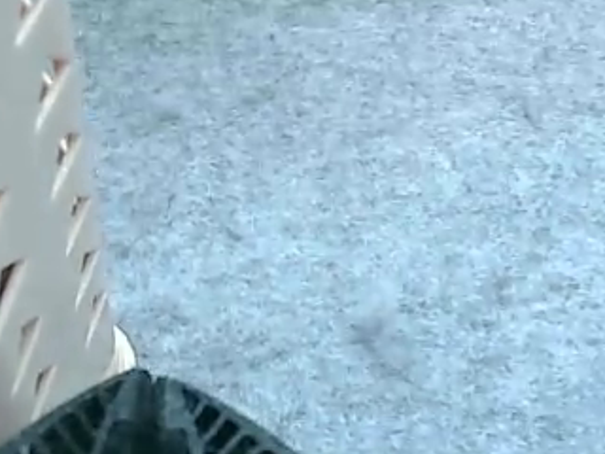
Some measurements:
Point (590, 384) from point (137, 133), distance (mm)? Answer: My estimate is 151 millimeters.
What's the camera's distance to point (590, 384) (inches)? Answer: Somewhere near 8.8 inches.
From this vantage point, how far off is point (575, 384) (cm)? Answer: Estimated at 22.4 centimeters.
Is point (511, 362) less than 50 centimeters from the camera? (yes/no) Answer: Yes.
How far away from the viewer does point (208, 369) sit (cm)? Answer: I'd say 21.7 centimeters.
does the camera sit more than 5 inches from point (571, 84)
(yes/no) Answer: Yes.
